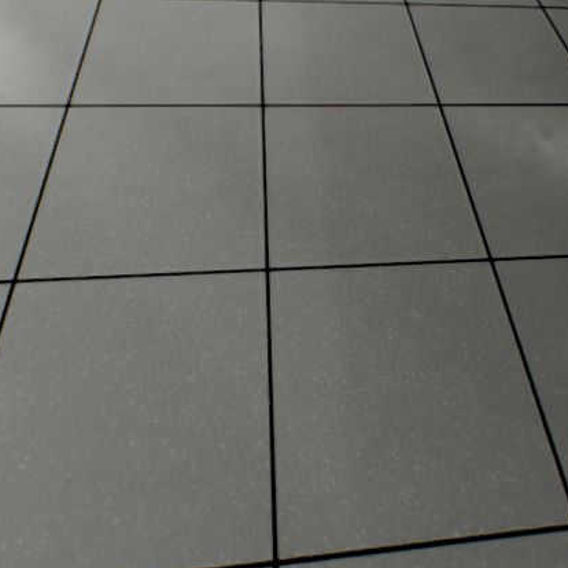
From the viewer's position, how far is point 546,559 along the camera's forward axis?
28.6 inches

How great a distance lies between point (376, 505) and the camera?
76 cm

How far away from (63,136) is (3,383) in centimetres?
59

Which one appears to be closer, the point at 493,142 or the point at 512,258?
the point at 512,258

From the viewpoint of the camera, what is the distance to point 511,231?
0.99m

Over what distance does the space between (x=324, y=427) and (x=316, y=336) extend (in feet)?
0.54

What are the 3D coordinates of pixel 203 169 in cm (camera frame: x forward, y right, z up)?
(106, -19, 28)

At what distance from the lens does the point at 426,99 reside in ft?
3.85

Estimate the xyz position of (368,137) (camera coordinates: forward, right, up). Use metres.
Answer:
(1.11, 0.23, 0.39)

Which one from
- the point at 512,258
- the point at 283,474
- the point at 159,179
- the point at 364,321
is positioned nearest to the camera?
the point at 283,474

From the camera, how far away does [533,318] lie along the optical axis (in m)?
0.89

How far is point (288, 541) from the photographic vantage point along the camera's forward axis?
75cm

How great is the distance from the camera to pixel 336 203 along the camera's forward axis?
102 centimetres

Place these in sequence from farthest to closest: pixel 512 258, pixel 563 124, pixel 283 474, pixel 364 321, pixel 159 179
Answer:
pixel 563 124 > pixel 159 179 > pixel 512 258 > pixel 364 321 > pixel 283 474

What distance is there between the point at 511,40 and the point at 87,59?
51.7 inches

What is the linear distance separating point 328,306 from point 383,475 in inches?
12.4

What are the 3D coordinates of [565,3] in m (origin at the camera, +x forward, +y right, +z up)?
(1.40, 1.03, 1.02)

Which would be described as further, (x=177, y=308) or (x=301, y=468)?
(x=177, y=308)

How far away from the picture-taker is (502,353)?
0.87 meters

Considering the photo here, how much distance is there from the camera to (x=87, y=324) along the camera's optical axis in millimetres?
898

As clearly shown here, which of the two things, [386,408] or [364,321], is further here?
[364,321]

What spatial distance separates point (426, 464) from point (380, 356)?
0.65ft

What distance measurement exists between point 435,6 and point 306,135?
2.56 ft
